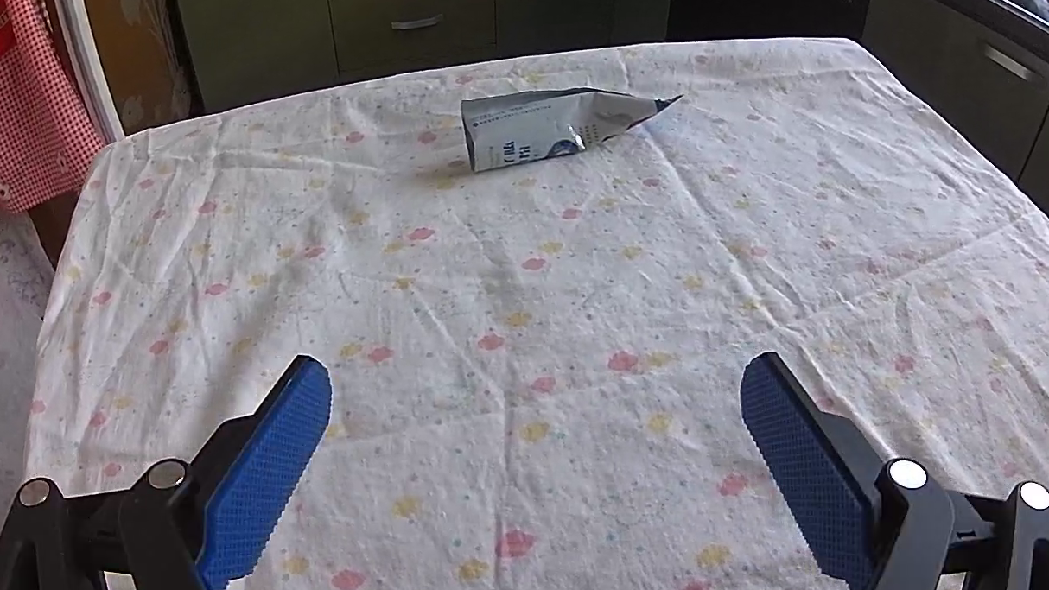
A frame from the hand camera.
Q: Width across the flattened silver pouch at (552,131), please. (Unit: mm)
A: 36 mm
